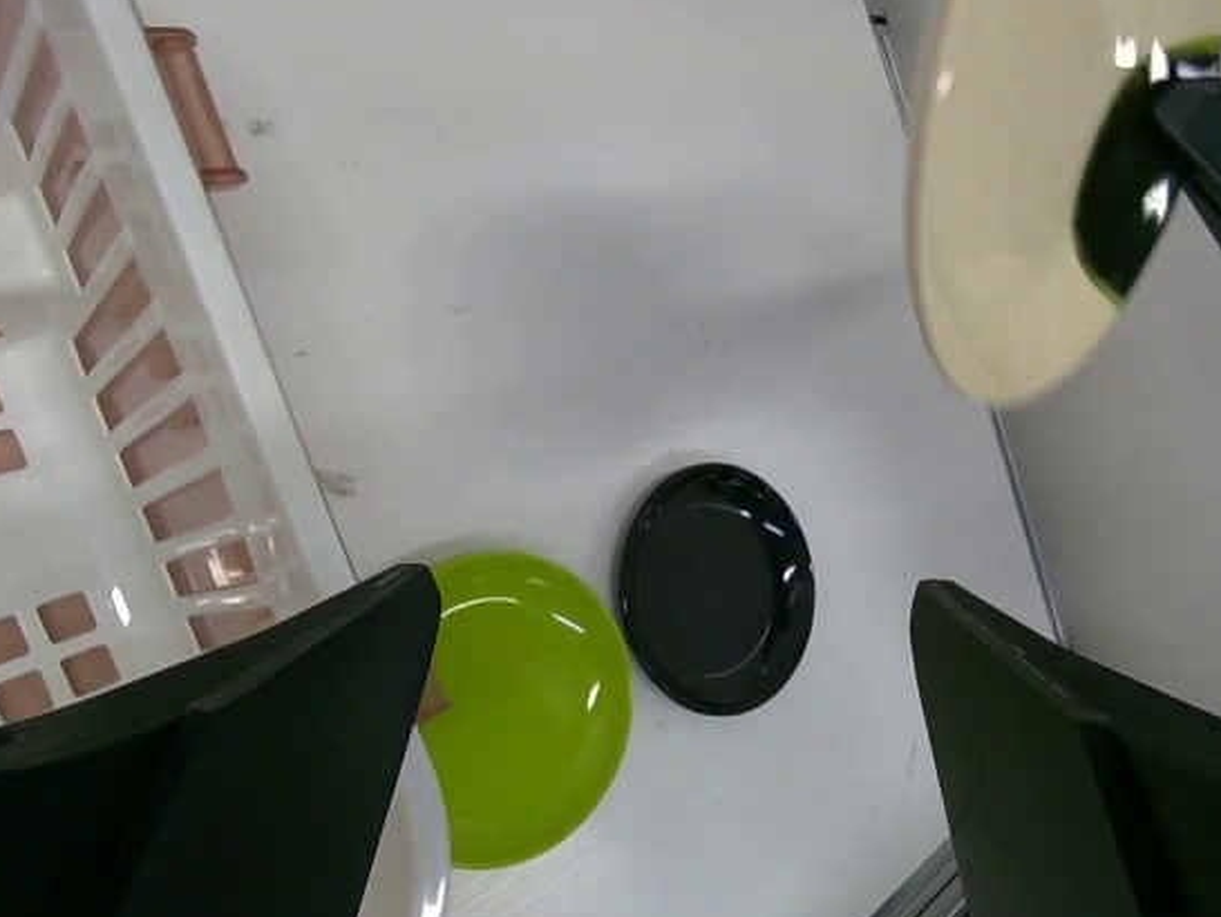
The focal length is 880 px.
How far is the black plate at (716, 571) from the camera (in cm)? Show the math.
Actual size ≈ 14.8 cm
Opposite edges: (716, 464), (716, 714)
Size in pixels = 714 − 464 = 250 px
Depth = focal length × actual size / size in pixels = 880 × 14.8 / 250 = 52.1 cm
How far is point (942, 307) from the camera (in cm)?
20.0
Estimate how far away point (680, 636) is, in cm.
51.1
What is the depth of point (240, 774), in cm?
9.0
